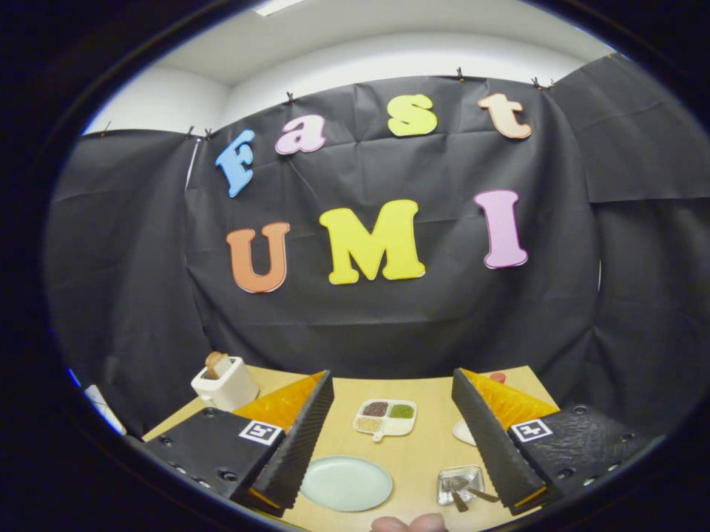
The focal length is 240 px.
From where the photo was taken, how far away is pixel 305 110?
2.962ft

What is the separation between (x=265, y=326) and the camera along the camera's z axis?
3.023 feet

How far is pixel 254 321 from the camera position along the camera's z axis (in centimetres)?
93.2

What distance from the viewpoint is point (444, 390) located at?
0.573 meters

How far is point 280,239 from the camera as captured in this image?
894mm

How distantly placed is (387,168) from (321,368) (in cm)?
91.6

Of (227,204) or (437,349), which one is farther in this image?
(227,204)

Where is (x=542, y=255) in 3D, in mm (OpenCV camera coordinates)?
(656, -49, 652)

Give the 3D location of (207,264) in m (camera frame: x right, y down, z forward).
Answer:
(-0.721, -0.014, 0.987)

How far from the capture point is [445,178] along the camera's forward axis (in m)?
0.751

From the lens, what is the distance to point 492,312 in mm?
713

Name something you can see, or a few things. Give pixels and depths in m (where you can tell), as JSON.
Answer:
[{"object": "wire cutlery holder", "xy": [460, 484]}, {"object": "white divided dish", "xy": [384, 417], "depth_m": 0.484}, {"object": "white toaster", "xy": [224, 382], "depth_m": 0.484}, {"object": "pale green plate", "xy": [346, 483]}]

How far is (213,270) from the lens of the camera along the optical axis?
97.9 centimetres

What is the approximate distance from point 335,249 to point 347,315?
27.1 cm

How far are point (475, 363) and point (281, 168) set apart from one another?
3.882ft

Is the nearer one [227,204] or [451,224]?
[451,224]

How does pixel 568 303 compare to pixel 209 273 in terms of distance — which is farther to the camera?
pixel 209 273

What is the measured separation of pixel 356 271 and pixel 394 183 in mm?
385
